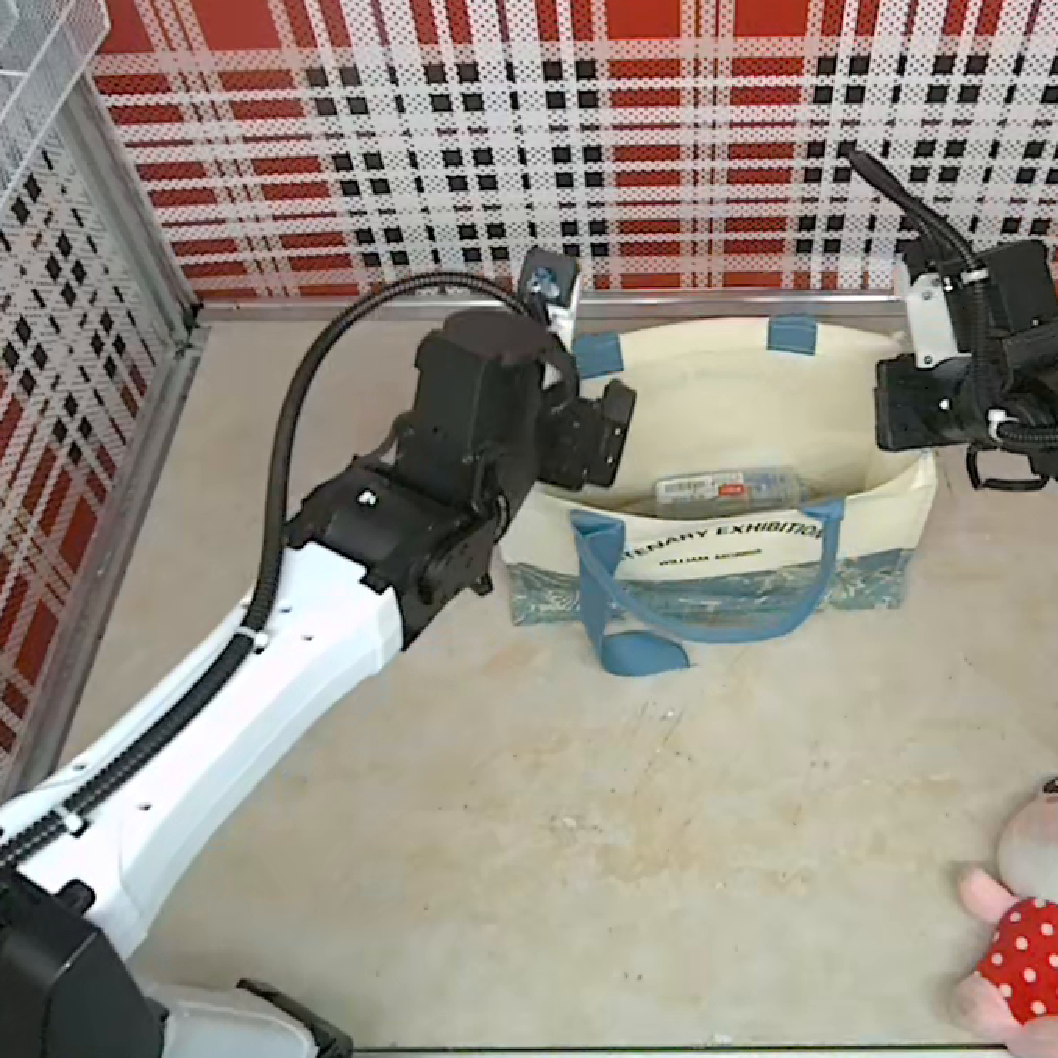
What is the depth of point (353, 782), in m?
0.91
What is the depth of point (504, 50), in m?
1.05
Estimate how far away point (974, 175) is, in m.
1.18
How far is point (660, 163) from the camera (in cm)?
116.8
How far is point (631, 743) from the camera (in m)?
0.92
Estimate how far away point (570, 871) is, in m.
0.86
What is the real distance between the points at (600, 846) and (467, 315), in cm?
46.7
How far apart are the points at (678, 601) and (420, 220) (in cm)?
50.5
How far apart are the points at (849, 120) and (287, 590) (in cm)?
78.4
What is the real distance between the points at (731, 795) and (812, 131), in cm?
63.2
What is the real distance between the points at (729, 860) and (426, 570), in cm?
44.7
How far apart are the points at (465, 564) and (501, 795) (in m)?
0.41
